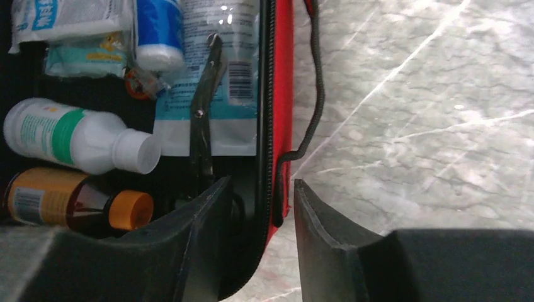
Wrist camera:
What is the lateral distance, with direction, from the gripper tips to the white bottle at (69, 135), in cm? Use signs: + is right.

-12.4

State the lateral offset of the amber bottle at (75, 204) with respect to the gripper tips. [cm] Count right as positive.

-12.1

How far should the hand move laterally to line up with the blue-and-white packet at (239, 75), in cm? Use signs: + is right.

-1.6

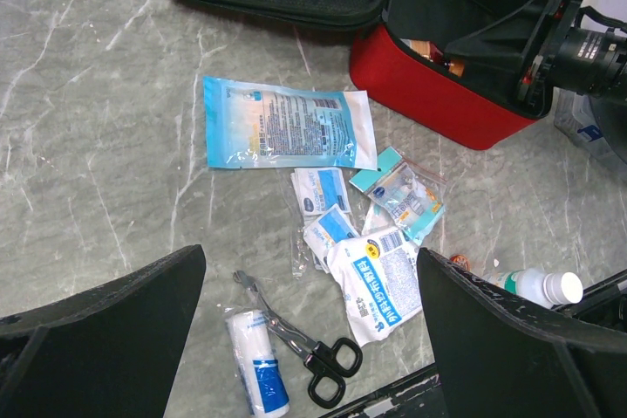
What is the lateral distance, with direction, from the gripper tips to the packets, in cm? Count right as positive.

-3.7

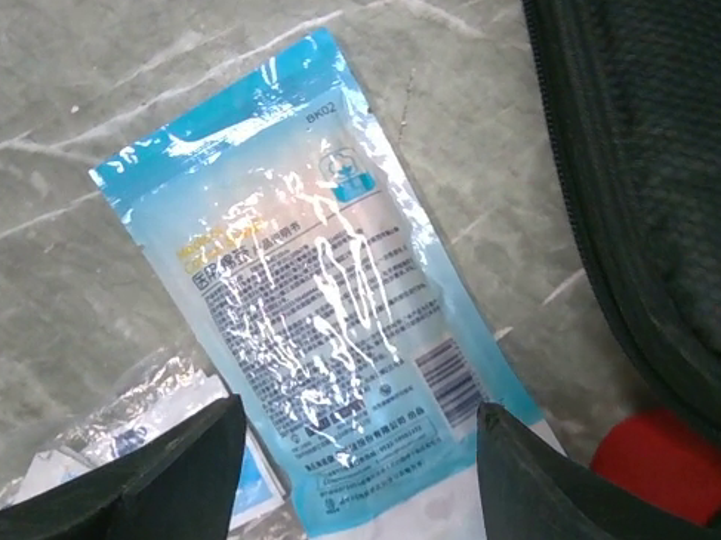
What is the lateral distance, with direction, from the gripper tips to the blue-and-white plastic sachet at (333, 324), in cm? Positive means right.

-1.0

